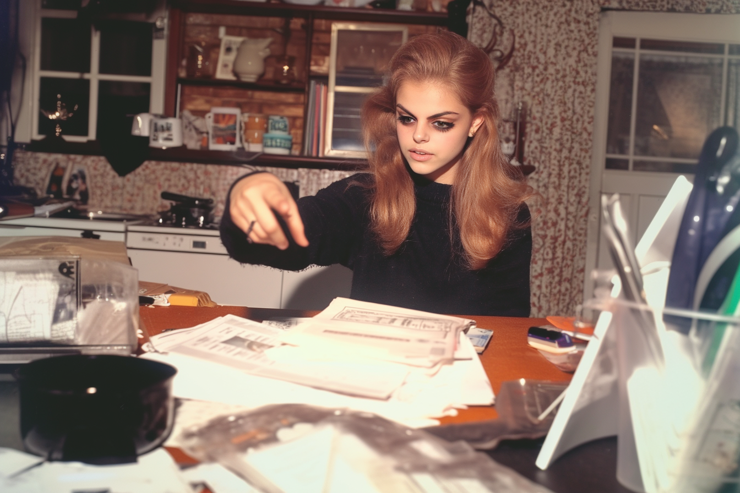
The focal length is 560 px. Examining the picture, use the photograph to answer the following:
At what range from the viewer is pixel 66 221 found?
2.70 meters

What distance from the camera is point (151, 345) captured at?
2.44 feet

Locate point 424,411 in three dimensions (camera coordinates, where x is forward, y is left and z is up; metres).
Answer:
(0.58, -0.06, -0.17)

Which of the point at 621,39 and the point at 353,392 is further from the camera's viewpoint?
the point at 621,39

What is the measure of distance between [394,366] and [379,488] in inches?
10.1

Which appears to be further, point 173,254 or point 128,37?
point 128,37

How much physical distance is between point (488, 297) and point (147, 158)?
2.50 m

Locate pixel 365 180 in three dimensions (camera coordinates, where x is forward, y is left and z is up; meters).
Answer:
(1.54, 0.01, 0.18)

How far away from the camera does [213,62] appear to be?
130 inches

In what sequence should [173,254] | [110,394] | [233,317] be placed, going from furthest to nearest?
1. [173,254]
2. [233,317]
3. [110,394]

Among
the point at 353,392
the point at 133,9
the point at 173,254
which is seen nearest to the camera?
the point at 353,392

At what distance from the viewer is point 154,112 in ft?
10.8

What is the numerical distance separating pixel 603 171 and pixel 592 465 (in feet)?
10.6

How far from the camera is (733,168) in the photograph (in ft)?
1.45

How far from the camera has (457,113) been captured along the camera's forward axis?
54.6 inches

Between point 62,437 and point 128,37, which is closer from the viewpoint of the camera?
point 62,437

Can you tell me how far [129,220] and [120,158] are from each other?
579 mm

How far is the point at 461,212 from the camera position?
1.48 m

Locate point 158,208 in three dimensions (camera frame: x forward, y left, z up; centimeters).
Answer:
(333, 126, 22)

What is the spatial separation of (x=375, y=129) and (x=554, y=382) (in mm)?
1029

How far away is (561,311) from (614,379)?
2.99 meters

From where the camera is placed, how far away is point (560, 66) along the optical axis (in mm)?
3285

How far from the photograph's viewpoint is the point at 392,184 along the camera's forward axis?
1497mm
